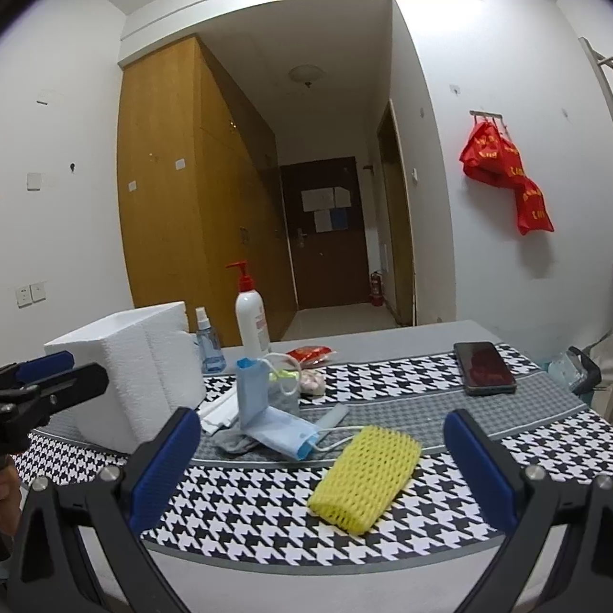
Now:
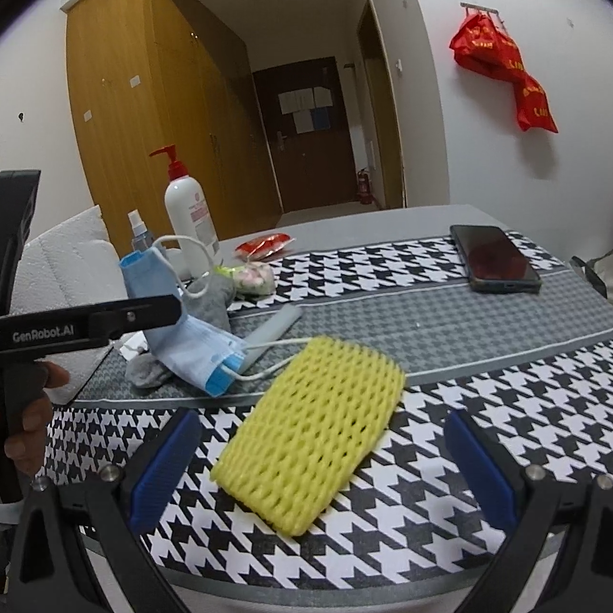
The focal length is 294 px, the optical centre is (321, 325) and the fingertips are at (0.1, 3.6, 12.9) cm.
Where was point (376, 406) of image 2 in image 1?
[406, 462]
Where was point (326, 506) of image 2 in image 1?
[378, 518]
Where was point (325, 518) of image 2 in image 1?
[378, 524]
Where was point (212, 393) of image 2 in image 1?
[298, 458]
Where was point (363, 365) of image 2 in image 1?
[397, 441]
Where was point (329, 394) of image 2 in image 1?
[379, 456]
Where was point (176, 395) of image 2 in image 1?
[261, 460]
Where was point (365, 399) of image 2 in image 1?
[400, 459]
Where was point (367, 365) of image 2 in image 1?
[400, 441]
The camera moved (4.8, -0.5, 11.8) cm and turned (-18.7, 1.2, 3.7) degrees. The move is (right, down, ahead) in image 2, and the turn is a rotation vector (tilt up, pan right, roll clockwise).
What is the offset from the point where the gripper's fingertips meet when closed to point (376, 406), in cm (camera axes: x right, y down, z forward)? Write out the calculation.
In image 1: (406, 462)
Lens distortion: too large to triangulate
Estimated depth ≈ 14.7 cm
Right of the camera ≈ 2.9 cm
Down from the camera ≈ 4.2 cm
From the fingertips = (right, down, depth) - fingertips = (2.9, 4.2, 14.7) - (0.1, 3.6, 12.9) = (2.8, 0.6, 1.8) cm
Is that point where the fingertips would close? no
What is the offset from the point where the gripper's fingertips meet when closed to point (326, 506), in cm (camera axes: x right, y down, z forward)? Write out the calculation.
In image 1: (378, 518)
Lens distortion: too large to triangulate
Estimated depth ≈ 11.6 cm
Right of the camera ≈ 0.2 cm
Down from the camera ≈ 8.2 cm
From the fingertips = (right, down, depth) - fingertips = (0.2, 8.2, 11.6) - (0.1, 3.6, 12.9) = (0.1, 4.6, -1.3) cm
Is that point where the fingertips would close? no
